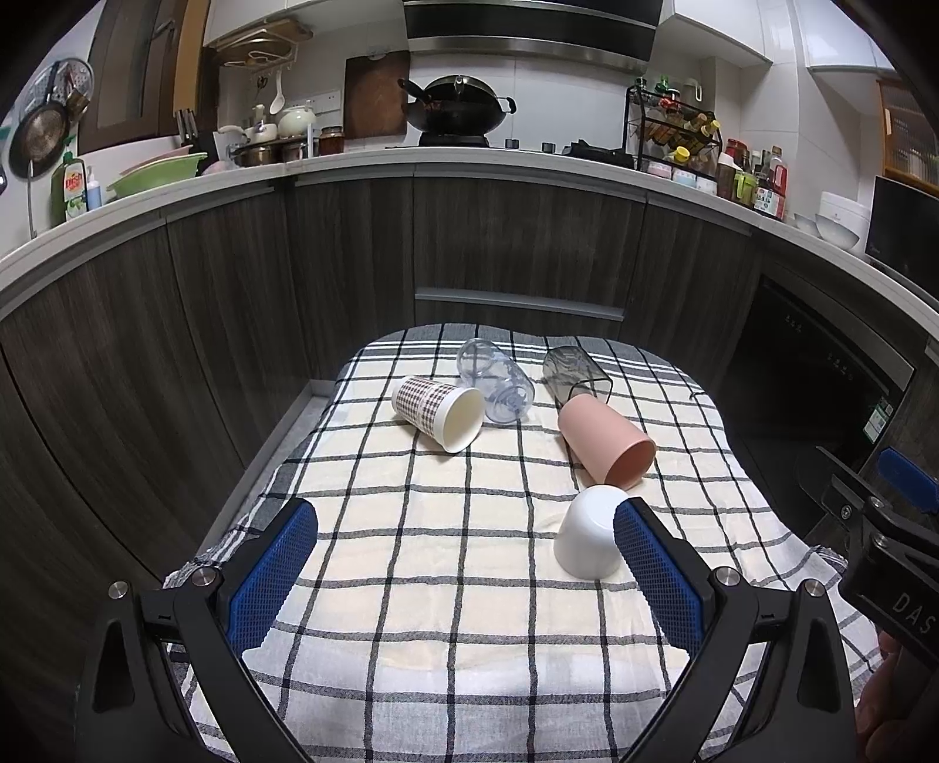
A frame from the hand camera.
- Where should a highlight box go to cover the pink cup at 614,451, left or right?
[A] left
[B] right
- B
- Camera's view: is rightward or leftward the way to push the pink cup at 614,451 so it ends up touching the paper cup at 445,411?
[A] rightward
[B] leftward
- B
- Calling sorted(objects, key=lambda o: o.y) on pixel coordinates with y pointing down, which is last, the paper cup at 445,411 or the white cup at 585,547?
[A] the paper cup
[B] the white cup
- B
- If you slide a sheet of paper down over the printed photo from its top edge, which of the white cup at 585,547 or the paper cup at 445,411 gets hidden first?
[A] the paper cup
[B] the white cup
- A
